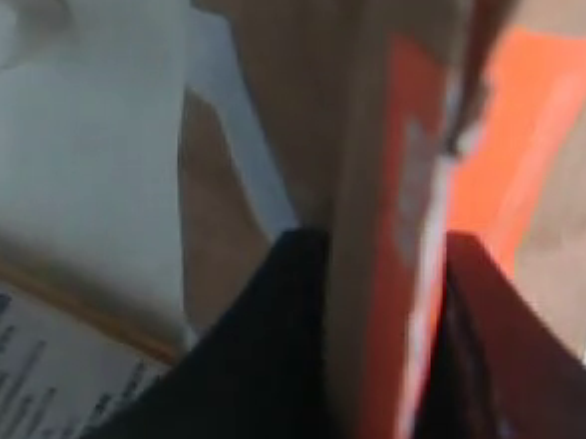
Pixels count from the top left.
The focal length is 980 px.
Estimate how far from the lens point x=100, y=196 is. [millimeters]
=> 264
Report the point-to-point distance between point x=208, y=340 and point x=160, y=32. [millimeters]
=> 171
Between point x=42, y=32 and point x=34, y=342, what's the distance, in millimeters?
=> 78
Depth estimate for point x=124, y=368, please. [millimeters]
=> 261
In this picture, how far from the camera is point x=208, y=340, in millimeters?
=> 92
Along the viewing direction, how far away is point x=160, y=32, in millimeters?
=> 250
For point x=234, y=310 and point x=34, y=342, whose distance to the camera is larger?
=> point x=34, y=342
